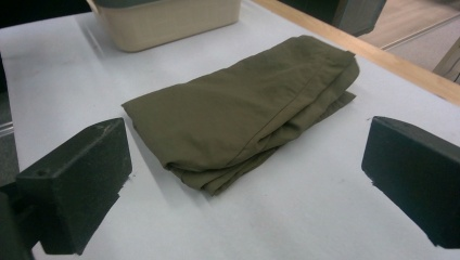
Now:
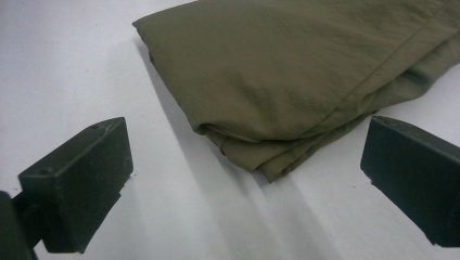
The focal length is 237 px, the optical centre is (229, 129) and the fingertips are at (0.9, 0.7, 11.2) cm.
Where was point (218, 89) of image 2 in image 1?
[177, 142]
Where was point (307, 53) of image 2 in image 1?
[230, 118]
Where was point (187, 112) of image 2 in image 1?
[159, 158]
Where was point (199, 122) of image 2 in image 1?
[166, 162]
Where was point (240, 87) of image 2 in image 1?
[190, 140]
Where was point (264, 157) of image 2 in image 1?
[206, 180]
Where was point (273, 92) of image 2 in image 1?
[209, 141]
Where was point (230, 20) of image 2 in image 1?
[184, 100]
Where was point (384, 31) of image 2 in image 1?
[274, 102]
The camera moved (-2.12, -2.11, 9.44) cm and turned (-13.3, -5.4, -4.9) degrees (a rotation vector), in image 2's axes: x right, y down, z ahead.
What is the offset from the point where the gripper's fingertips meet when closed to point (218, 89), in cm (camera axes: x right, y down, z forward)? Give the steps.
Match in image 1: (177, 142)
Lens distortion: small
With the camera's turn undone = (177, 142) rotated by (13.3, 5.4, 4.9) degrees = (201, 83)
Parallax in x = 201 - 218 = -17 px
Pixels from centre = 201 - 229 = -28 px
Depth = (focal length * move right - pixels from centre * move ahead) / parallax = (237 * (-2.12) - (-28) * 9.44) / (-17) = (-502.44 - (-264.32)) / (-17) = -238.12 / (-17) = 14.0 cm
Right of the camera = (x - centre x) * depth / focal length = (218 - 229) * 14.0 / 237 = -0.6 cm
Down from the camera = (y - centre y) * depth / focal length = (89 - 129) * 14.0 / 237 = -2.4 cm
From the fingertips = (right, down, depth) - fingertips = (-0.6, -2.4, 14.0) - (0.9, 0.7, 11.2) = (-1.5, -3.1, 2.8) cm
Between the fingers? no
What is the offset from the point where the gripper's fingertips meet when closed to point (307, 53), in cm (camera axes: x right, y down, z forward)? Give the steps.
Match in image 1: (230, 118)
Lens distortion: small
With the camera's turn undone = (230, 118) rotated by (13.3, 5.4, 4.9) degrees = (256, 62)
Parallax in x = 256 - 307 = -51 px
Pixels from centre = 256 - 229 = 27 px
Depth = (focal length * move right - pixels from centre * move ahead) / parallax = (237 * (-2.12) - 27 * 9.44) / (-51) = (-502.44 - 254.88) / (-51) = -757.32 / (-51) = 14.8 cm
Right of the camera = (x - centre x) * depth / focal length = (307 - 229) * 14.8 / 237 = 4.9 cm
Down from the camera = (y - centre y) * depth / focal length = (53 - 129) * 14.8 / 237 = -4.7 cm
From the fingertips = (right, down, depth) - fingertips = (4.9, -4.7, 14.8) - (0.9, 0.7, 11.2) = (4.0, -5.4, 3.6) cm
Between the fingers? no
